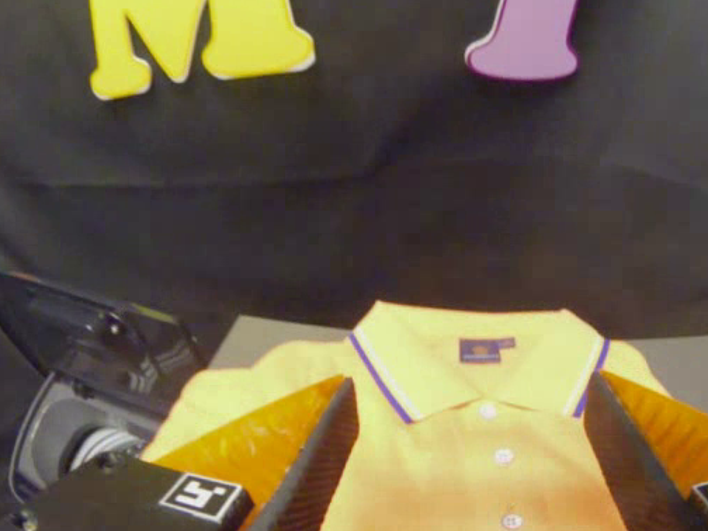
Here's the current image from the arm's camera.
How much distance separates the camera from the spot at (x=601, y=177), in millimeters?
roughly 518 mm
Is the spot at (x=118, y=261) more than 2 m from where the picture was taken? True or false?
false
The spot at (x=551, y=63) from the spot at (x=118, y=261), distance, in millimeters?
roughly 851 mm
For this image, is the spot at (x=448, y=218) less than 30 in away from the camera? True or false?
true
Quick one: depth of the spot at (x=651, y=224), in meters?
roughly 0.529 m
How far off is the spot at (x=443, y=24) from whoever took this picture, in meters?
roughly 0.432 m
